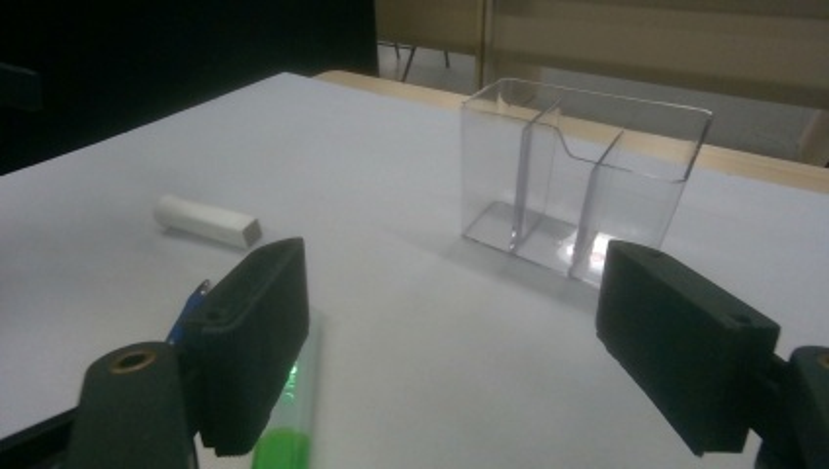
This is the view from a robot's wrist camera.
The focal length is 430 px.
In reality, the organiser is 12cm wide.
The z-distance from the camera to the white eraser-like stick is 32cm.
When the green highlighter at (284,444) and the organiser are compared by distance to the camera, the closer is the green highlighter.
